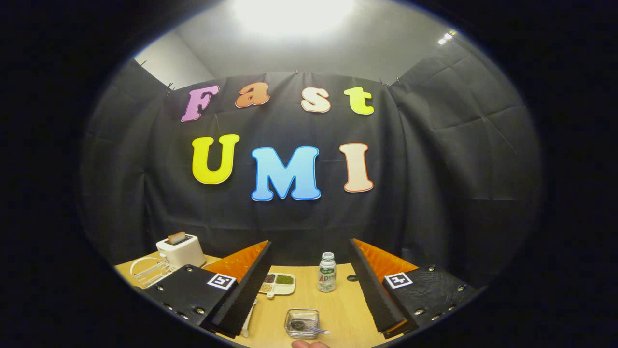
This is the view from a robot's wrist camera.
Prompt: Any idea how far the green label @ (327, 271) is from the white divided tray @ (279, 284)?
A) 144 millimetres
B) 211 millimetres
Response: B)

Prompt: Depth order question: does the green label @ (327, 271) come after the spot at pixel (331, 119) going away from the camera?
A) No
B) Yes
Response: A)

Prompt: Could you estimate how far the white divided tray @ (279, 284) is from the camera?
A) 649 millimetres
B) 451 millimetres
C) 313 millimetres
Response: B)

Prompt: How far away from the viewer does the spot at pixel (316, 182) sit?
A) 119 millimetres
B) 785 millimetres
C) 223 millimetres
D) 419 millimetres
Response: B)

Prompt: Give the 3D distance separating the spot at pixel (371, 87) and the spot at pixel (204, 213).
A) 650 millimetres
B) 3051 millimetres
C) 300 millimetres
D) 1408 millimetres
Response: D)

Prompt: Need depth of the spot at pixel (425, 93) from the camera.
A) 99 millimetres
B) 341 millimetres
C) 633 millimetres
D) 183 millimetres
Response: C)

